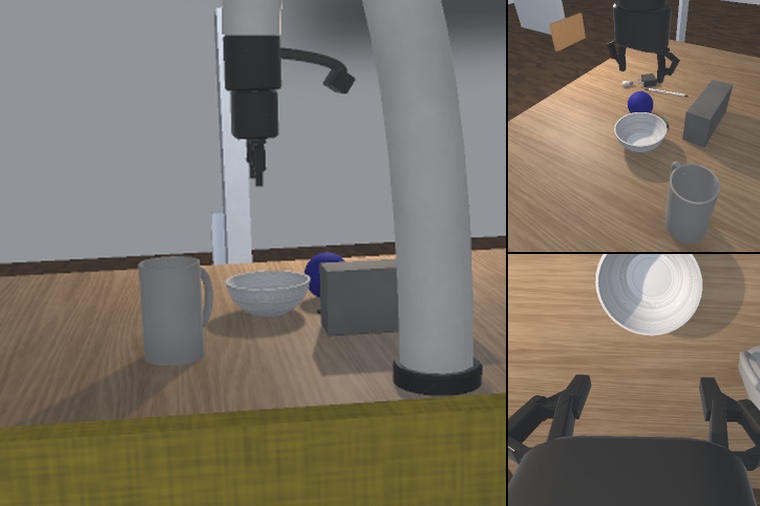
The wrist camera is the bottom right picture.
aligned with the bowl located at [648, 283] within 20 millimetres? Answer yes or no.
yes
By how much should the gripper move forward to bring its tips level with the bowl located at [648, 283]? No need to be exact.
The bowl located at [648, 283]: 18 centimetres.
